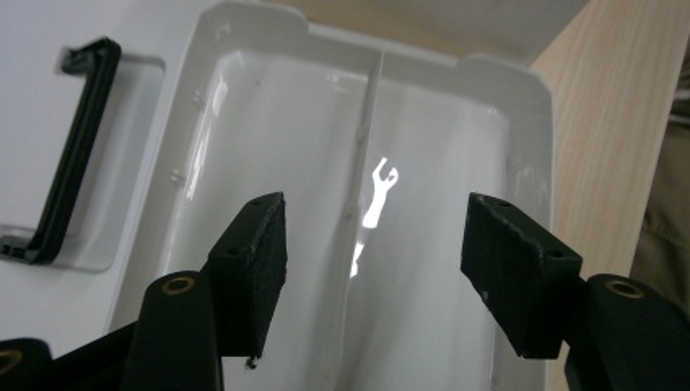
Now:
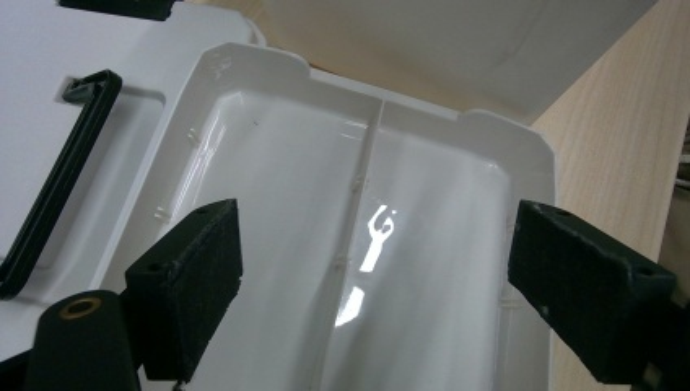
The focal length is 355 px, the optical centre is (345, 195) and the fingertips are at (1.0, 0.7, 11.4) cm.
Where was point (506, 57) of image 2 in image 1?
out of view
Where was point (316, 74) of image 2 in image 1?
[315, 28]
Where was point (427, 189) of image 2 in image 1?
[428, 138]
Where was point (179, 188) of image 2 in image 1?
[191, 150]
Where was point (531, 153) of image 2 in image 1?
[529, 96]
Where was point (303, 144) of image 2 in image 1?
[306, 100]
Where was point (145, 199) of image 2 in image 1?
[162, 165]
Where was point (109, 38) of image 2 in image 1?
[99, 3]
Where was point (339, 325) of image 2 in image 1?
[354, 275]
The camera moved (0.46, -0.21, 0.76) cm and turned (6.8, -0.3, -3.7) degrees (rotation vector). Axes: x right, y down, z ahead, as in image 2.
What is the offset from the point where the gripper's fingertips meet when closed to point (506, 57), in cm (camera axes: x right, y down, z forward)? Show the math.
Same point in image 1: out of view, so can't triangulate
Estimated depth: about 14.1 cm
Right of the camera = (x - centre x) * depth / focal length = (506 - 345) * 14.1 / 355 = 6.4 cm
Down from the camera = (y - centre y) * depth / focal length = (57 - 195) * 14.1 / 355 = -5.5 cm
Offset = (right, down, depth) - fingertips = (6.4, -5.5, 14.1) - (1.0, 0.7, 11.4) = (5.4, -6.2, 2.7) cm
Is that point where the fingertips would close? no
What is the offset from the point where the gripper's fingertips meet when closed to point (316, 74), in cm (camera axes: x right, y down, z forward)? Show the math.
Same point in image 1: (315, 28)
Lens distortion: small
With the camera's turn undone = (315, 28) rotated by (-6.8, 0.3, 3.7) degrees = (327, 76)
Parallax in x = 327 - 316 = 11 px
Pixels from centre = 327 - 345 = -18 px
Depth = (focal length * move right - pixels from centre * move ahead) / parallax = (355 * 0.46 - (-18) * 0.76) / 11 = (163.3 - (-13.68)) / 11 = 176.98 / 11 = 16.1 cm
Right of the camera = (x - centre x) * depth / focal length = (316 - 345) * 16.1 / 355 = -1.3 cm
Down from the camera = (y - centre y) * depth / focal length = (74 - 195) * 16.1 / 355 = -5.5 cm
Offset = (right, down, depth) - fingertips = (-1.3, -5.5, 16.1) - (1.0, 0.7, 11.4) = (-2.3, -6.2, 4.7) cm
Is that point where the fingertips would close? no
